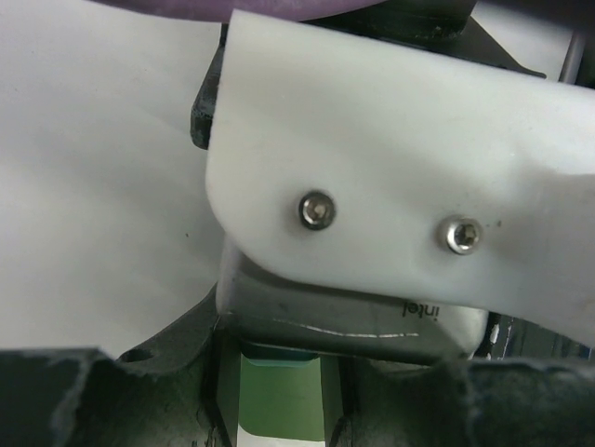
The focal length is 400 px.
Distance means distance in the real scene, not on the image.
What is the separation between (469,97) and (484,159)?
1.1 centimetres

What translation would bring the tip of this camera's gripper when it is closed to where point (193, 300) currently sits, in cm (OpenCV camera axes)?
(-4.7, 1.9, 5.2)

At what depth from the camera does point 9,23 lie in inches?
8.81

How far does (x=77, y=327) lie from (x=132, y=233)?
51 millimetres

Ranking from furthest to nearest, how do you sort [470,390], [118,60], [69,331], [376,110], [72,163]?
[118,60] → [72,163] → [69,331] → [376,110] → [470,390]

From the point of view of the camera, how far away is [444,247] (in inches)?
2.78

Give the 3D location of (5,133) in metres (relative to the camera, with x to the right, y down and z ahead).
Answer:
(-0.152, -0.047, 0.204)

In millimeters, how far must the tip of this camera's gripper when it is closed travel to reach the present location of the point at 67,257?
115

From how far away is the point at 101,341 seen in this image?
0.185 m

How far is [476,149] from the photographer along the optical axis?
0.070 metres

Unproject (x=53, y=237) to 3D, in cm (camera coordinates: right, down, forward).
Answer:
(-12.0, 0.7, 19.4)

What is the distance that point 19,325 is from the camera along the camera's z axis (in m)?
0.178

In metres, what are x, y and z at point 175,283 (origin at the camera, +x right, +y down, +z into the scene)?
(-0.062, 0.030, 0.201)

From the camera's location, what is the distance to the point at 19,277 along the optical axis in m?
0.184

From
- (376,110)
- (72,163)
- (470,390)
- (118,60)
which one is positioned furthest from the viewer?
(118,60)

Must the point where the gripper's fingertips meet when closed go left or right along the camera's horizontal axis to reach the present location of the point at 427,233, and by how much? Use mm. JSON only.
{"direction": "right", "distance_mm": 28}

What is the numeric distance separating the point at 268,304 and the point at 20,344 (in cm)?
15.5

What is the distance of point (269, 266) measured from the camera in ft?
0.236

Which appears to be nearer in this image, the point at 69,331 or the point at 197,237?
the point at 69,331

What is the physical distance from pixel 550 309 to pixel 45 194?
21.7 centimetres

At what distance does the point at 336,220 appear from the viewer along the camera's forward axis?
0.070m

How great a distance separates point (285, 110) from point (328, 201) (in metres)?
0.017

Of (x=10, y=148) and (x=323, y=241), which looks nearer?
(x=323, y=241)

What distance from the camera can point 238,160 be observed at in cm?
6.9

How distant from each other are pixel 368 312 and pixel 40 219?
0.597ft

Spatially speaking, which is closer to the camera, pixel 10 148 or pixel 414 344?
pixel 414 344

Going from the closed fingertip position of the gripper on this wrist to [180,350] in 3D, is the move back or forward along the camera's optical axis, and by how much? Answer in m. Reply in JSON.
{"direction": "back", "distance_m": 0.073}
